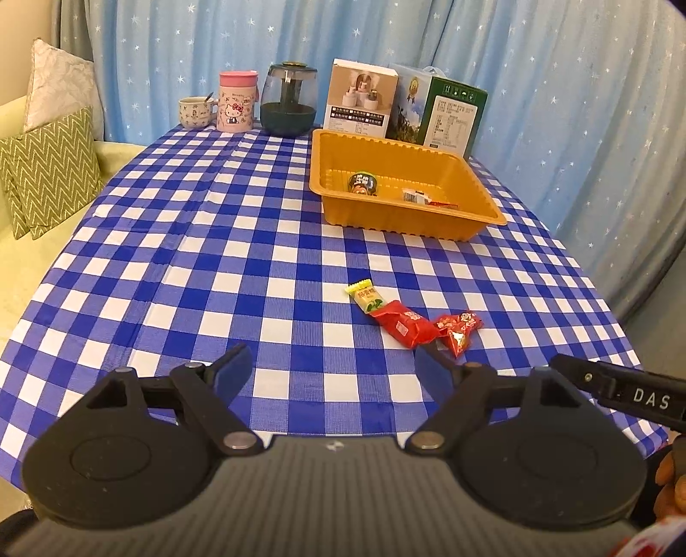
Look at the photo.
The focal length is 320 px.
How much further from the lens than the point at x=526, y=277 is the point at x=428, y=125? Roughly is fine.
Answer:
The depth gap between the point at x=526, y=277 and the farther point at x=428, y=125 is 13 centimeters.
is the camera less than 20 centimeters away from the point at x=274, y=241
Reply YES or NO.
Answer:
NO
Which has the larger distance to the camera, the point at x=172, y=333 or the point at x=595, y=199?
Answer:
Comparing the point at x=172, y=333 with the point at x=595, y=199, the object at greater depth is the point at x=595, y=199.
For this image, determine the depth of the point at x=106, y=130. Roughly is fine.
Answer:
The range from the camera to the point at x=106, y=130 is 102 centimeters.
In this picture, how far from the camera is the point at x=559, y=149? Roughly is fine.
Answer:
The range from the camera to the point at x=559, y=149 is 78 centimeters.
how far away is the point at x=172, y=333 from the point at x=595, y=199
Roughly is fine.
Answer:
The distance of the point at x=595, y=199 from the point at x=172, y=333 is about 124 centimeters.
